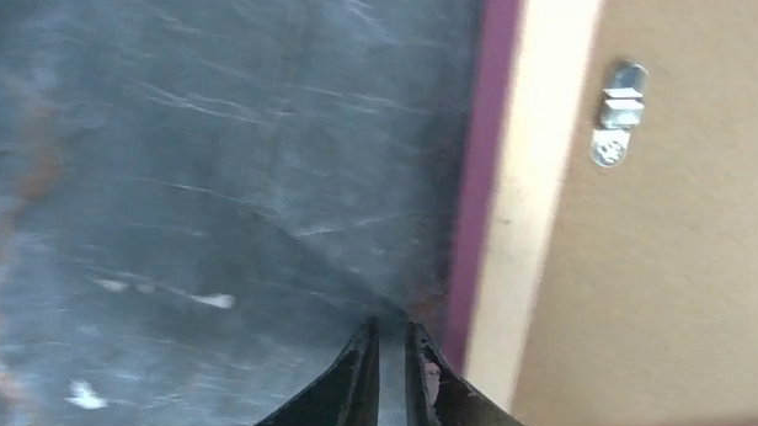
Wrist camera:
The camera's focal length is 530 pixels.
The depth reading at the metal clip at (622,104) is twelve centimetres.
